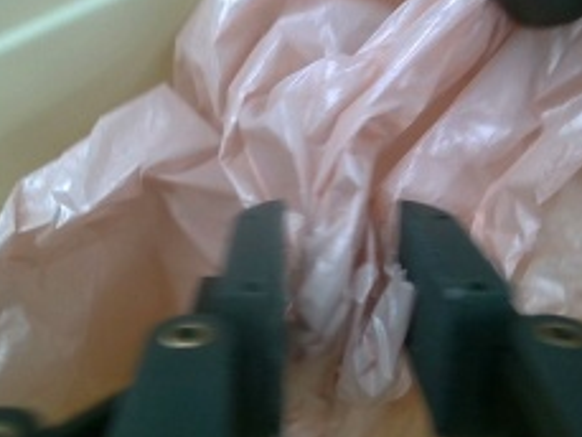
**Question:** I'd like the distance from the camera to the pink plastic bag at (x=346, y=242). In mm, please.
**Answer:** The camera is 106 mm from the pink plastic bag at (x=346, y=242).

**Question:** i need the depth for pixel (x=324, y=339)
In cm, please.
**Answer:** It's roughly 10.1 cm from the lens.

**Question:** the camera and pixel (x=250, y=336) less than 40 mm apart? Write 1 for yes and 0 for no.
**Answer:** 0

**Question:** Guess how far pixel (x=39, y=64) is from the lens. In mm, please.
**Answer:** Maybe 149 mm.

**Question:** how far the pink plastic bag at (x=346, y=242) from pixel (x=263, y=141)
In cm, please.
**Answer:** Straight line: 3.7 cm.

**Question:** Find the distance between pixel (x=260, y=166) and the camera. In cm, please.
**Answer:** Somewhere near 13.2 cm.

